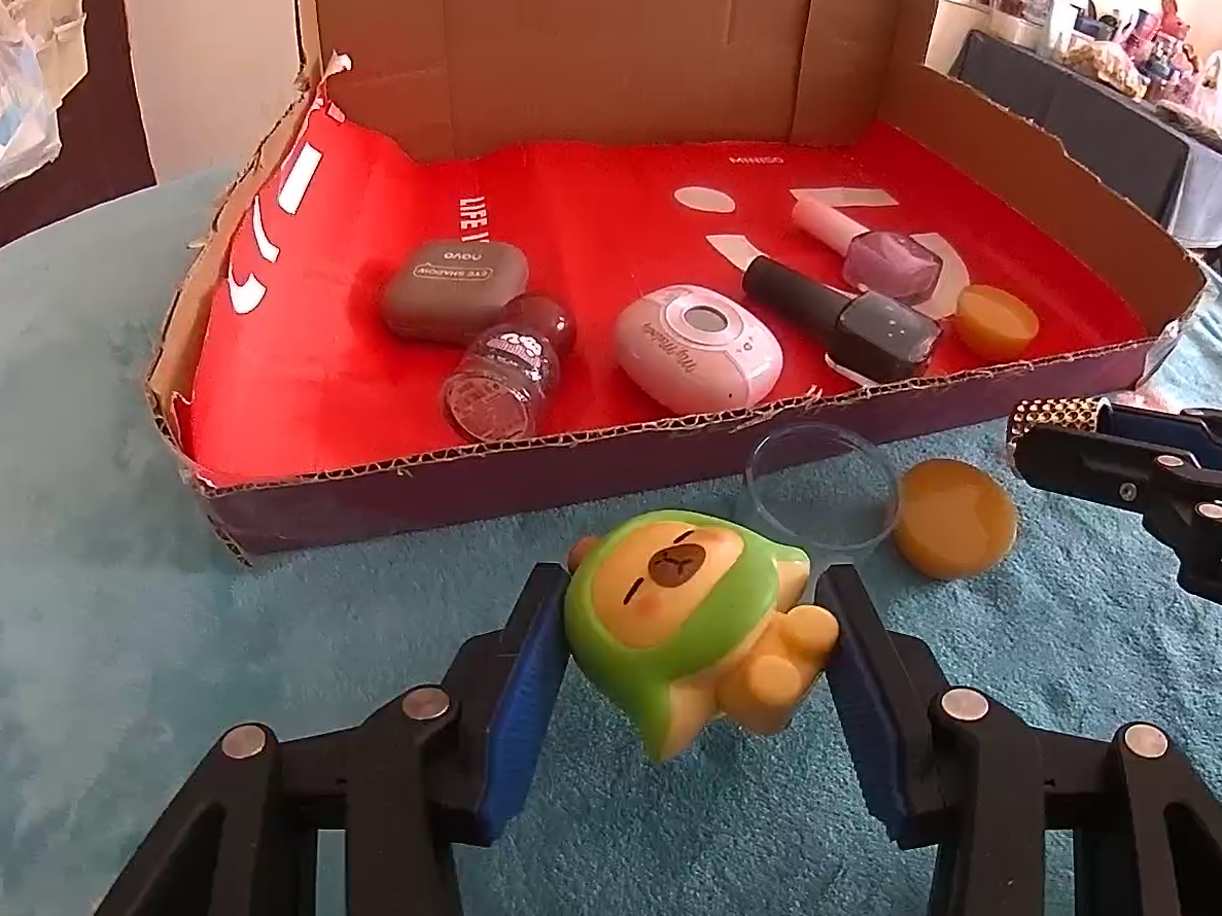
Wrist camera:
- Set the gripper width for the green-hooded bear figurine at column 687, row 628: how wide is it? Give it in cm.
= 3.9
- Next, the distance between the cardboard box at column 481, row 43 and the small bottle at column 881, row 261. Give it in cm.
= 23.6
